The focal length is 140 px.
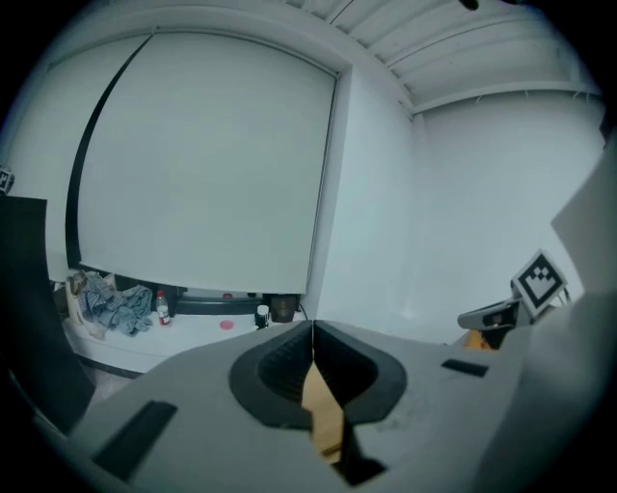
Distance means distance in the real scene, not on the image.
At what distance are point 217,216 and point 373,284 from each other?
118.5 cm

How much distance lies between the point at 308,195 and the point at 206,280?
0.80 meters

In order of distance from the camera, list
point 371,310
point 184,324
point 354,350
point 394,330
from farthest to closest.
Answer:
point 394,330
point 371,310
point 184,324
point 354,350

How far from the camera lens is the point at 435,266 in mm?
1119

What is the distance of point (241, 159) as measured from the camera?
0.72 metres

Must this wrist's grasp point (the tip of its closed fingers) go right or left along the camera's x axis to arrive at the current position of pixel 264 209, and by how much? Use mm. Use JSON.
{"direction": "left", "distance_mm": 274}

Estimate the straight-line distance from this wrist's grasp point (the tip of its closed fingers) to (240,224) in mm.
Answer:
793

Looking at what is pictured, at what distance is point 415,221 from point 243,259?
1.59 metres

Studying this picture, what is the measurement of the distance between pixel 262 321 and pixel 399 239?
1265mm

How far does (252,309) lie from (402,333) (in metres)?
1.52

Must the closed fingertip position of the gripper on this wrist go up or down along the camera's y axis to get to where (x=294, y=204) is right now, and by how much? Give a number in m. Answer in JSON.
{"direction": "up", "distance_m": 0.313}

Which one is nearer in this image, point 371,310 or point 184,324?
point 184,324

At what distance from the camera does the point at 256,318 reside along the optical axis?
31.93 inches

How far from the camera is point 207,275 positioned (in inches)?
28.66

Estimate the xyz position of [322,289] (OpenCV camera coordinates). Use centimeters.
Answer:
(7.5, 26.7, 88.1)

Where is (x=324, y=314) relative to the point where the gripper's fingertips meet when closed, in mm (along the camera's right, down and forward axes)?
(85, 399, 804)

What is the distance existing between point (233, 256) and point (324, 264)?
0.54 meters

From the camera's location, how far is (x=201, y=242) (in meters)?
0.69

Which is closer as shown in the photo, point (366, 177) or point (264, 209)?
point (264, 209)

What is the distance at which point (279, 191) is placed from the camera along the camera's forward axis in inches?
32.75

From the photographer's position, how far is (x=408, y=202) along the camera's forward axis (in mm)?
1197

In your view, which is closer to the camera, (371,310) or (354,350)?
(354,350)

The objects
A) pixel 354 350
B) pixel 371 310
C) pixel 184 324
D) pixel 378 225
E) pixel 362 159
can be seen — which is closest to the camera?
pixel 354 350

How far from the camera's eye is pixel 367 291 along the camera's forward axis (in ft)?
3.53

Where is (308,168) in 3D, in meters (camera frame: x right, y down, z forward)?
(-0.015, -0.512, 0.880)

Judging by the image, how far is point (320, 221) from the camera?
0.95m

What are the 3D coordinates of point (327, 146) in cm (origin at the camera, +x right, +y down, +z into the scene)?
(12.5, -74.2, 95.6)
